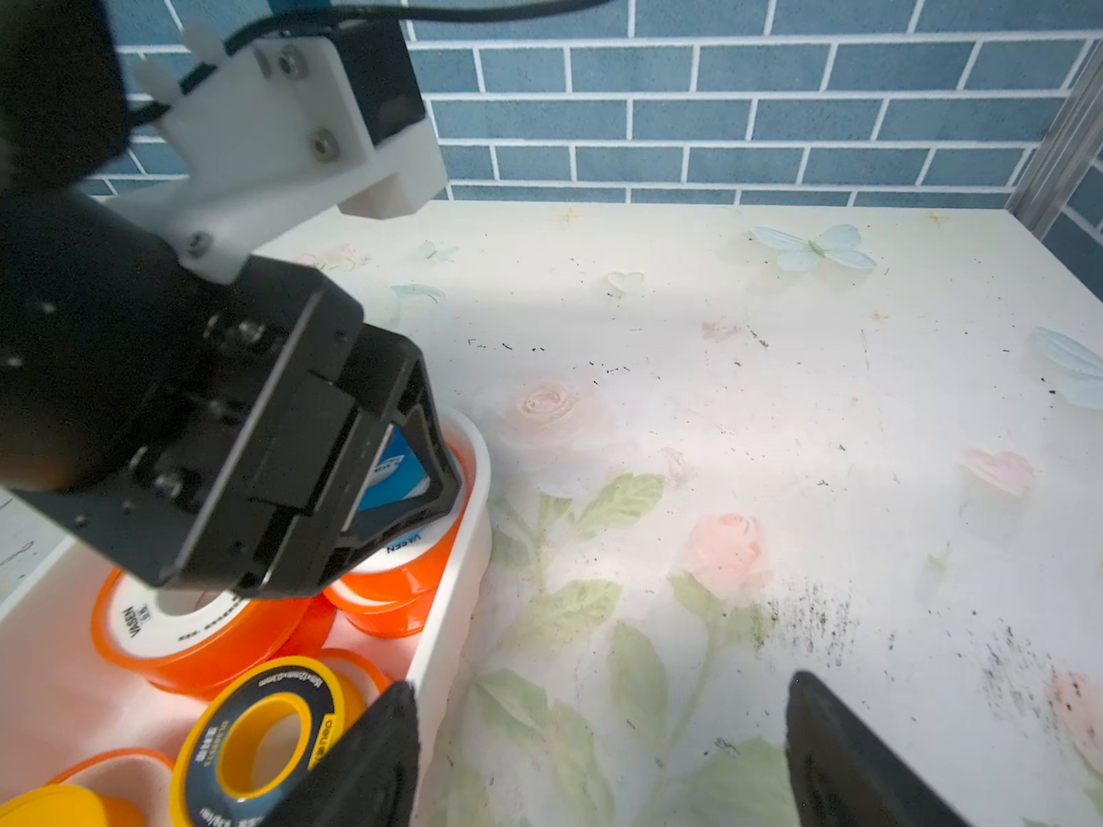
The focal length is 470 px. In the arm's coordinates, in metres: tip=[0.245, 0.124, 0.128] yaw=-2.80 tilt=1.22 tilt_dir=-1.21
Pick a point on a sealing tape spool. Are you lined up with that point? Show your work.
Sealing tape spool: at (180, 639)
Where the gripper would land if lowered vertically: (611, 795)
Error right in the image ≈ -0.158 m
Error up in the image ≈ 0.036 m
Image right, in the arm's axes = (cos(yaw), sin(yaw)) = (cos(-2.80), sin(-2.80)) = (-0.942, -0.335)
Image up, in the arm's axes = (-sin(yaw), cos(yaw)) = (0.335, -0.942)
Move = error right × image right + error up × image up = -0.158 × (-0.942, -0.335) + 0.036 × (0.335, -0.942) = (0.161, 0.019) m
Target = tip + move = (0.245, 0.124) + (0.161, 0.019) = (0.406, 0.143) m
Distance to move = √(0.161² + 0.019²) = 0.162 m
Lined up (within 0.02 m)? 0.162 ≥ 0.02, so no
